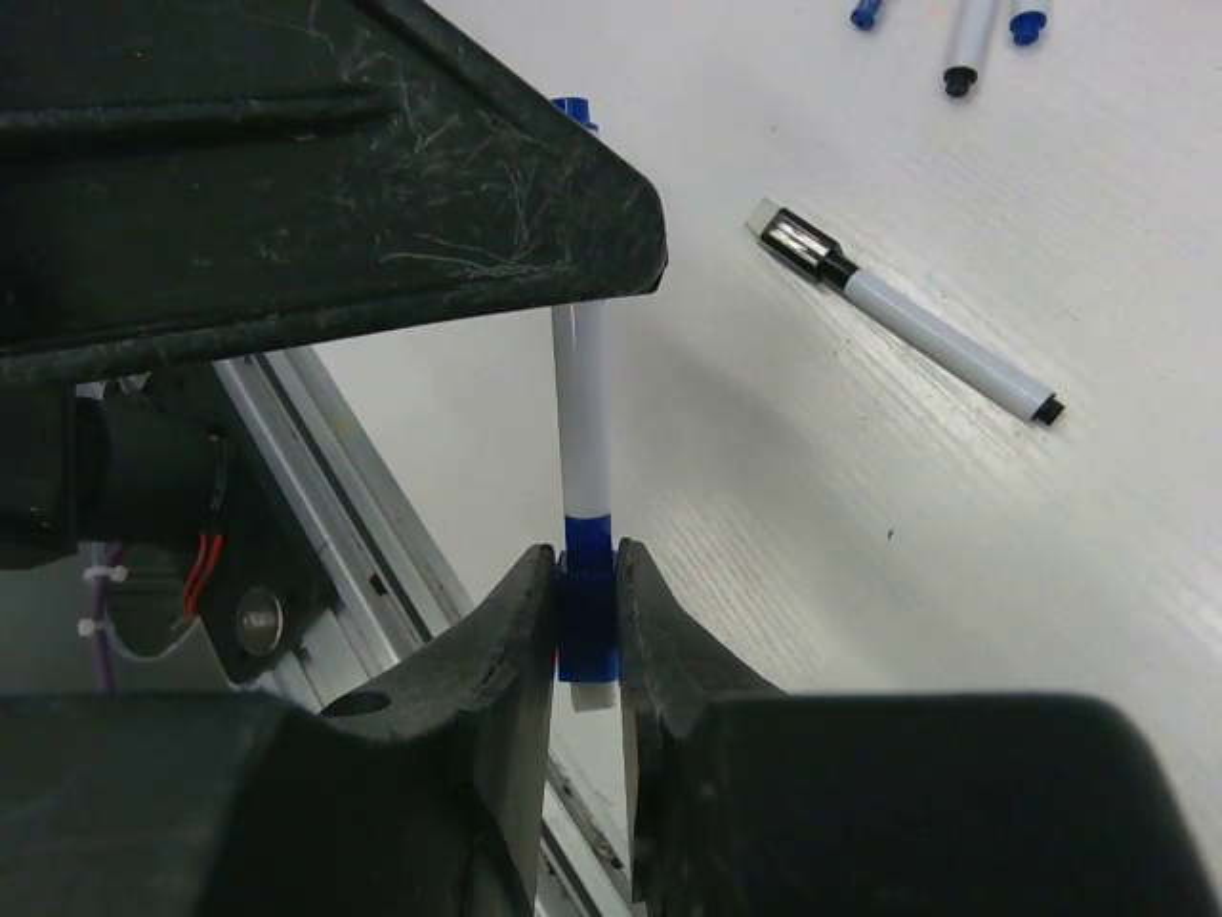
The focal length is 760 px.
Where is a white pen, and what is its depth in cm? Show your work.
Position in the image: (804, 247)
Opposite edges: (753, 212), (1055, 420)
Apparent size = sqrt((1055 - 753)**2 + (420 - 212)**2) = 367 px
Physical size ~ 11.6 cm
Distance from the camera = focal length * physical size / apparent size = 760 * 11.6 / 367 = 24.0 cm
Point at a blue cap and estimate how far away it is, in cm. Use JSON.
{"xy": [1024, 29], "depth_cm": 22.0}
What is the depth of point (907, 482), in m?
0.225
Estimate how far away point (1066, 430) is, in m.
0.207
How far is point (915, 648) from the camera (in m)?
0.218
